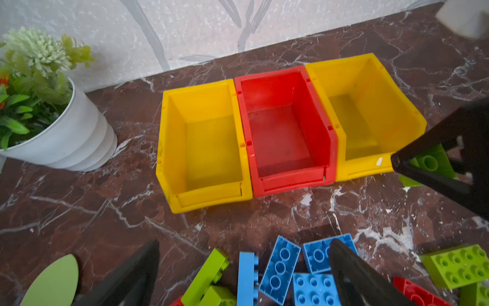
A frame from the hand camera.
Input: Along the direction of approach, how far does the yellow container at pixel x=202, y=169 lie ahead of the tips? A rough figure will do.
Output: 20 centimetres
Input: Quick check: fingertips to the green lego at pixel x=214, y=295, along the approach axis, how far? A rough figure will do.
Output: 4 centimetres
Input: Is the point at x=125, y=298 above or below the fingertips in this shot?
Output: Below
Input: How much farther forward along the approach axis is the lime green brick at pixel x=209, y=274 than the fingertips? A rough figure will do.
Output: 6 centimetres
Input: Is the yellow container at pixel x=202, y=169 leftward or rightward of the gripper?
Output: Left
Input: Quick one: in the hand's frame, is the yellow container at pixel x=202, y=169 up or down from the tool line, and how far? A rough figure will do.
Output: Down: 7 centimetres
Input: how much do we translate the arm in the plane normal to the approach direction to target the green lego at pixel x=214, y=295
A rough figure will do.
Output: Left: 3 centimetres / down: 13 centimetres
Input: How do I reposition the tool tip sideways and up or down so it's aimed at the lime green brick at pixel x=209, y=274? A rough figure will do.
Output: Left: 4 centimetres / down: 13 centimetres
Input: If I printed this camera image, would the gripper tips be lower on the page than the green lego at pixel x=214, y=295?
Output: No
